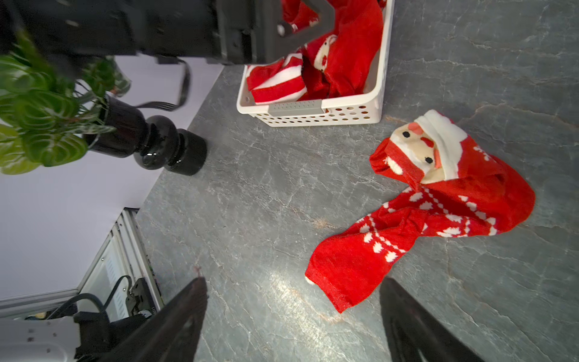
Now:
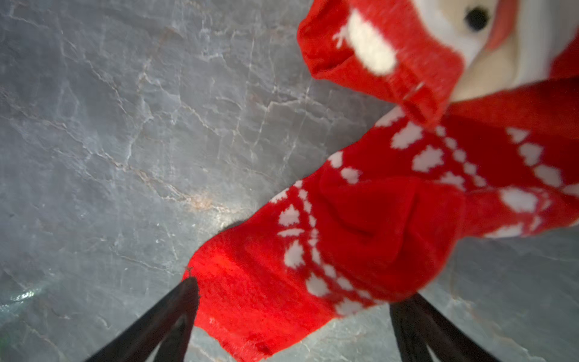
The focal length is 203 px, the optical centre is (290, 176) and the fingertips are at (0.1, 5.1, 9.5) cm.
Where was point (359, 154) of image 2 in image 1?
[395, 203]
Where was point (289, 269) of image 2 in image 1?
[365, 243]
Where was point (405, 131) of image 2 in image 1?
[415, 195]
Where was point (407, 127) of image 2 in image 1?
[415, 193]
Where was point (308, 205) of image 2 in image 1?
[373, 223]
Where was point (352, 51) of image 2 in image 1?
[389, 166]
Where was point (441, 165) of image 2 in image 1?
[432, 209]
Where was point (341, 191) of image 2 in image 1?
[387, 216]
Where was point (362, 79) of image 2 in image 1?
[394, 175]
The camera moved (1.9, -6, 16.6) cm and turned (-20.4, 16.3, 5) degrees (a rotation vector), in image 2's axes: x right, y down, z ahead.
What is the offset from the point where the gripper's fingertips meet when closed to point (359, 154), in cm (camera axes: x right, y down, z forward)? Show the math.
Match in image 1: (395, 203)
Lens distortion: small, but non-square pixels can throw off triangulation
Estimated depth ≈ 10.3 cm
Right of the camera = (x − centre x) × depth / focal length = (359 − 290) × 10.3 / 203 = 3.5 cm
Down from the camera = (y − centre y) × depth / focal length = (154 − 176) × 10.3 / 203 = -1.1 cm
From the fingertips = (right, down, depth) − fingertips = (3.5, -1.1, 10.3) − (0.1, 5.1, 9.5) = (3.4, -6.2, 0.8) cm
Between the fingers? no
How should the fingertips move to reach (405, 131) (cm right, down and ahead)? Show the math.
Match in image 1: (415, 195)
Lens distortion: small
Without the rotation = (415, 195) rotated by (20.4, -16.3, -5) degrees = (346, 115)
Disparity in x = 346 − 405 = -59 px
Pixels from centre = 346 − 290 = 56 px
Depth = (focal length × move right − pixels from centre × move ahead) / disparity = (203 × 1.9 − 56 × 16.6) / (-59) = (385.7 − 929.6) / (-59) = -543.9 / (-59) = 9.2 cm
Right of the camera = (x − centre x) × depth / focal length = (405 − 290) × 9.2 / 203 = 5.2 cm
Down from the camera = (y − centre y) × depth / focal length = (131 − 176) × 9.2 / 203 = -2.0 cm
From the fingertips = (right, down, depth) − fingertips = (5.2, -2.0, 9.2) − (0.1, 5.1, 9.5) = (5.1, -7.1, -0.3) cm
Between the fingers? no
